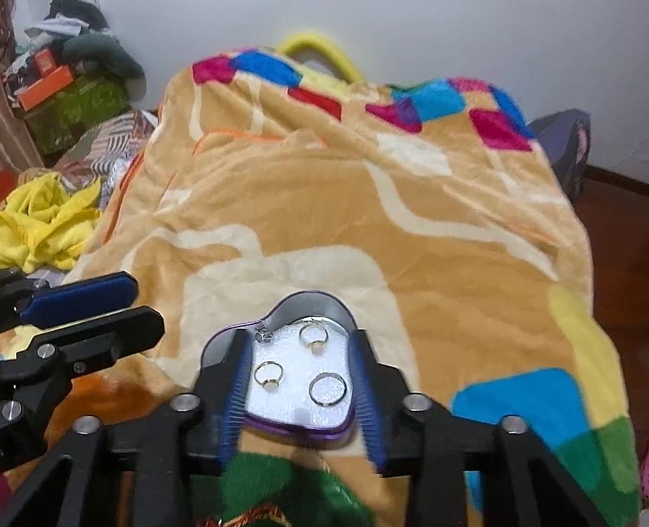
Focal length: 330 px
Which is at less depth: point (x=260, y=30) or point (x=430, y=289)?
point (x=430, y=289)
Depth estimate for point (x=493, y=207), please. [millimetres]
422 millimetres
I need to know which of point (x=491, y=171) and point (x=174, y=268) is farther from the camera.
point (x=491, y=171)
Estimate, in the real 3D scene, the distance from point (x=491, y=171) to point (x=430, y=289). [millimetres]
347 millimetres
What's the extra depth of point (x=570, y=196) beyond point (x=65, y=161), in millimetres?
175 millimetres
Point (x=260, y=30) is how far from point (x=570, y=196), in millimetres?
1464 millimetres
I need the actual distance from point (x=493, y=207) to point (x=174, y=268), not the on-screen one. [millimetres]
410 millimetres
